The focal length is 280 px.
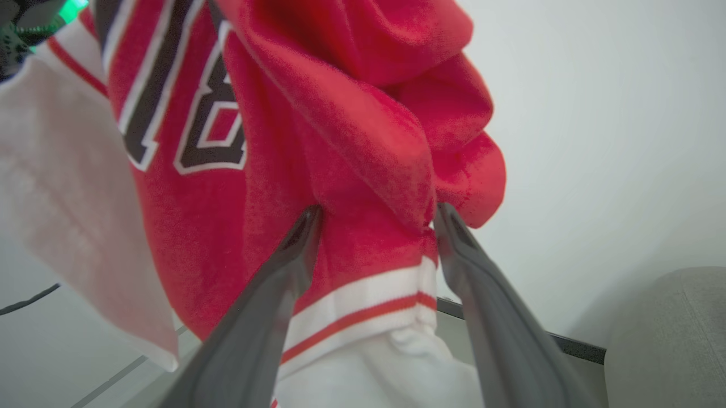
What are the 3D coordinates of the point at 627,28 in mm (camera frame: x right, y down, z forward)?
(281, -186, 280)

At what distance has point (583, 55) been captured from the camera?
1.021 feet

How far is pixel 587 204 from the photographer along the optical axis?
366mm

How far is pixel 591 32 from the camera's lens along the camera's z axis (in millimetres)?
299

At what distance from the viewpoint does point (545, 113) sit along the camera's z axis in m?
0.353

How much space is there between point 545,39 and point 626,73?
0.308 feet

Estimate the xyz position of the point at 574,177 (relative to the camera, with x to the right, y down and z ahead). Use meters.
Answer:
(0.280, -0.034, 0.364)

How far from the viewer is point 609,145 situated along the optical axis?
32.9 centimetres

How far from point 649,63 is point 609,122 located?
0.068 meters

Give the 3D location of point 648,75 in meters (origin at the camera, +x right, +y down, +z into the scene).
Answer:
(0.308, -0.138, 0.285)

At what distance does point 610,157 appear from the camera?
333mm

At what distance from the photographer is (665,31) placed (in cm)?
26.8

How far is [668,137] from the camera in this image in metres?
0.295

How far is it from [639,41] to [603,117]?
0.082 m

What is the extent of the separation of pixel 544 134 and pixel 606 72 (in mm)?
89

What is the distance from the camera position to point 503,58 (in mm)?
356
